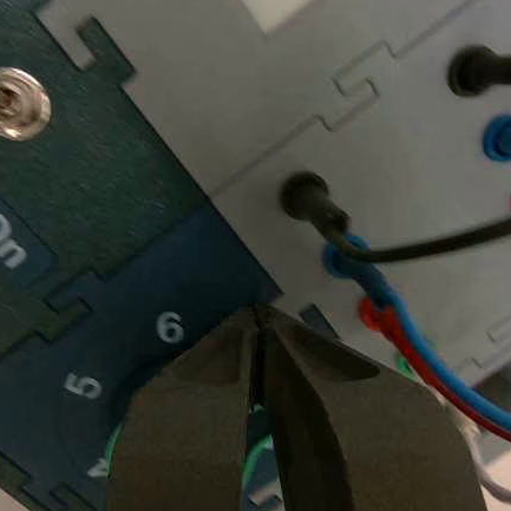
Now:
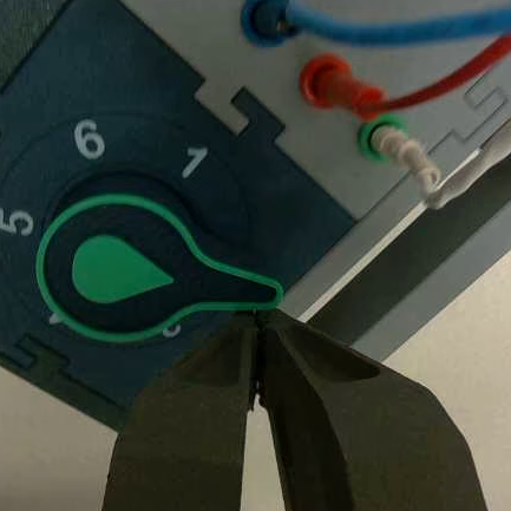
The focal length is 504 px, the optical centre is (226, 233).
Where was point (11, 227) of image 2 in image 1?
[78, 389]
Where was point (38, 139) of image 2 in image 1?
[125, 321]
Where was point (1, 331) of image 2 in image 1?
[39, 477]
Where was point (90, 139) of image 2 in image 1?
[171, 328]
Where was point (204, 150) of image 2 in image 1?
hidden
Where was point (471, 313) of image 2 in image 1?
hidden
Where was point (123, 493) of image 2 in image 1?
on the gripper
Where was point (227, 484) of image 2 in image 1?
on the gripper
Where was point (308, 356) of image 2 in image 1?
on the gripper
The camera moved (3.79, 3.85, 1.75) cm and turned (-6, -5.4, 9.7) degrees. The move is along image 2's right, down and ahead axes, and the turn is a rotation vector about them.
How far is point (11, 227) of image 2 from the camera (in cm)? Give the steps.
Same point in image 1: (78, 389)
Lens distortion: small
With the camera's turn undone = (78, 389) rotated by (6, 5.4, -9.7) degrees = (154, 348)
Parallax in x = 154 - 11 = 143 px
Pixels from centre = 154 - 226 = -72 px
Depth = (focal length * move right - pixels from centre * move ahead) / parallax = (504 * 3.79 - (-72) * 1.75) / 143 = (1910.16 - (-126)) / 143 = 2036.16 / 143 = 14.2 cm
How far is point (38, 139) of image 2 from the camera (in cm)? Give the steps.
Same point in image 1: (125, 321)
Lens distortion: small
With the camera's turn undone = (125, 321) rotated by (6, 5.4, -9.7) degrees = (186, 278)
Parallax in x = 186 - 38 = 148 px
Pixels from centre = 186 - 226 = -40 px
Depth = (focal length * move right - pixels from centre * move ahead) / parallax = (504 * 3.79 - (-40) * 1.75) / 148 = (1910.16 - (-70)) / 148 = 1980.16 / 148 = 13.4 cm
